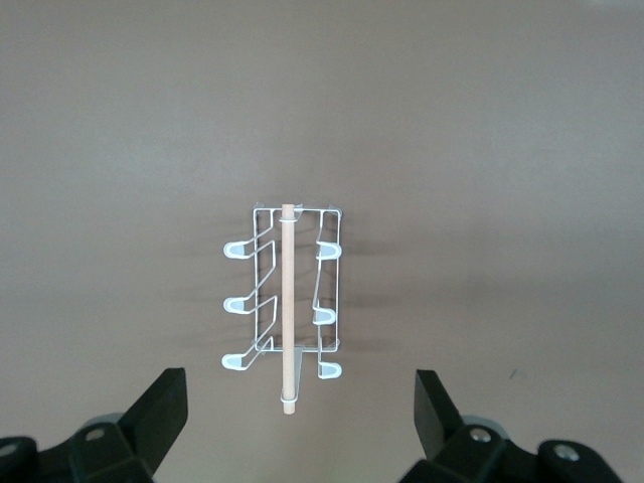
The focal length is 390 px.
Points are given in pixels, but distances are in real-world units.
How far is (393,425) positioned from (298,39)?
638 millimetres

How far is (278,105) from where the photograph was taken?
1.928 feet

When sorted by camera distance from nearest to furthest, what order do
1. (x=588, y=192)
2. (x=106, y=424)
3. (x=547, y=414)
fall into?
1. (x=106, y=424)
2. (x=588, y=192)
3. (x=547, y=414)

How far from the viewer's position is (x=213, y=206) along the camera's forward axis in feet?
1.998

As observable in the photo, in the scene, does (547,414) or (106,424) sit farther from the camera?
(547,414)

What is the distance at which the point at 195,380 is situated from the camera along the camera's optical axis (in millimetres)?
649

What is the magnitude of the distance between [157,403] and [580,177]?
0.679 meters

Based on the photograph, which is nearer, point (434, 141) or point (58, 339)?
point (434, 141)

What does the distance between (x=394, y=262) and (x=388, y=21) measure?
361 millimetres

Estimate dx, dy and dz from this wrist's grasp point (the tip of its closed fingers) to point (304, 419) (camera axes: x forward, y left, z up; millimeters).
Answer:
(496, 25, -232)

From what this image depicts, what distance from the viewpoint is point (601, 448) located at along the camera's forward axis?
671mm

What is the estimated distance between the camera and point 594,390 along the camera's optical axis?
2.151ft

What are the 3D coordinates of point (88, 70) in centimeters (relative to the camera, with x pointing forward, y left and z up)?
(57.9, 35.5, 26.2)

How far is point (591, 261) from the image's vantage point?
624 millimetres

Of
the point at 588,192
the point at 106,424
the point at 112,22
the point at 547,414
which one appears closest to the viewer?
the point at 106,424

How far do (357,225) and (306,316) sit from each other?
168 mm

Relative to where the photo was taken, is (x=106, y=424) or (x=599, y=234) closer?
(x=106, y=424)

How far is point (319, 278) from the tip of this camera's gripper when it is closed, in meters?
0.460

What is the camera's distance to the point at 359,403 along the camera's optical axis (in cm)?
65.7

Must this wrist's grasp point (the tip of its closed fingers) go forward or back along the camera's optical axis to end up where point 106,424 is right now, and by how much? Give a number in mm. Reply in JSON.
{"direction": "back", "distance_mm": 55}

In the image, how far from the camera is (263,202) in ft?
1.997

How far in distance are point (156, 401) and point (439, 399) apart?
0.091 meters

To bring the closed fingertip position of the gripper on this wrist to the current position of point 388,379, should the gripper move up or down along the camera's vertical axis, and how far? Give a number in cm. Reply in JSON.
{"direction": "down", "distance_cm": 16.2}

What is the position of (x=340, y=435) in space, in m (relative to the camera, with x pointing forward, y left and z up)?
(0.665, -0.026, -0.325)

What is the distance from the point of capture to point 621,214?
0.613 meters

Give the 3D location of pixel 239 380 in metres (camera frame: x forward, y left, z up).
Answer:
(0.650, 0.142, -0.226)

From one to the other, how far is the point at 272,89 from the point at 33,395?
0.641 meters
